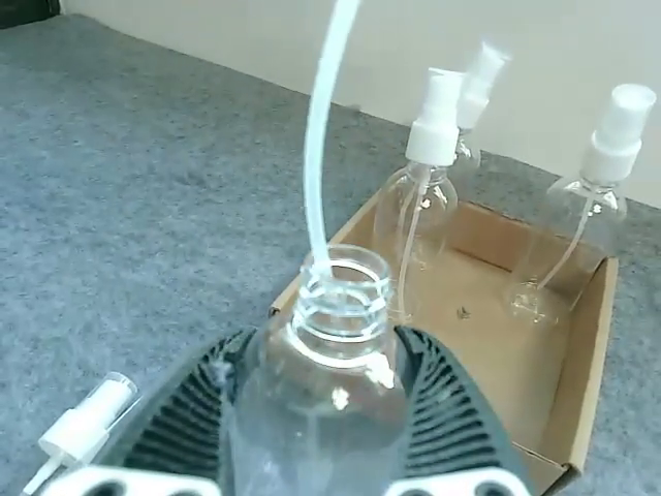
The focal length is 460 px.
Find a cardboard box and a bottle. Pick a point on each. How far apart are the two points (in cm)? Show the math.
Cardboard box: at (538, 376), depth ≈ 26.5 cm
Bottle: at (584, 207), depth ≈ 24.5 cm
Offset across the image ≈ 9.5 cm
Depth offset = 26.5 - 24.5 = 2.0 cm
Distance = √(offset across the image² + depth offset²) = √(9.5² + 2.0²) = 9.7 cm
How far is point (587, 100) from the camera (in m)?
0.39
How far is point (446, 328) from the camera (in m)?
0.28
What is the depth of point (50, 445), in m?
0.20
